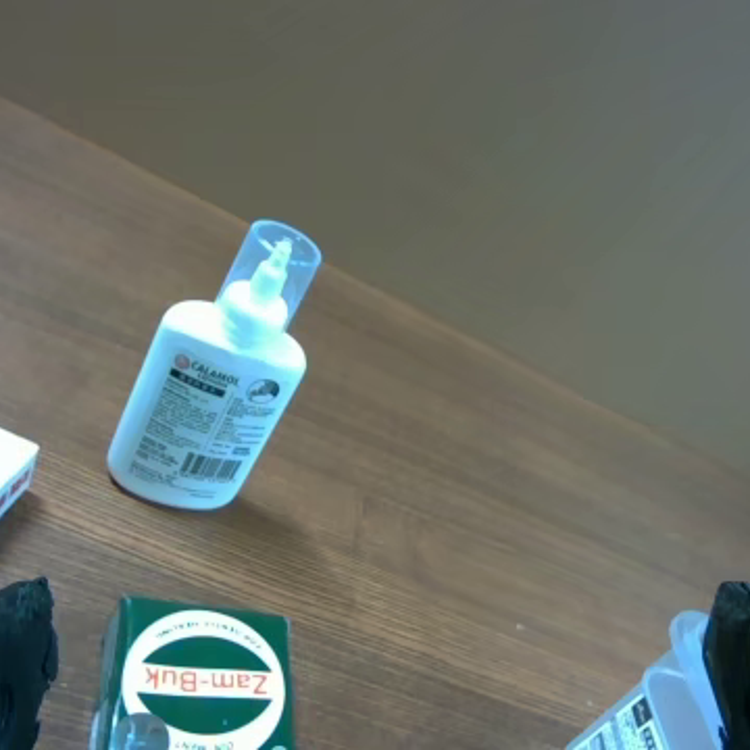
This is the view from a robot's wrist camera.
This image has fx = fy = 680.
### Using the camera axes x right, y down, z forward, what are the x, y, z coordinates of the label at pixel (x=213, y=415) in centimeters?
[-7.3, 1.7, 28.4]

